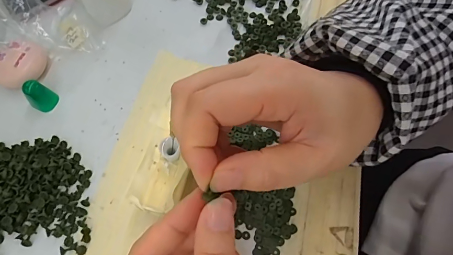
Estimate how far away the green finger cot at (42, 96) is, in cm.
27.8
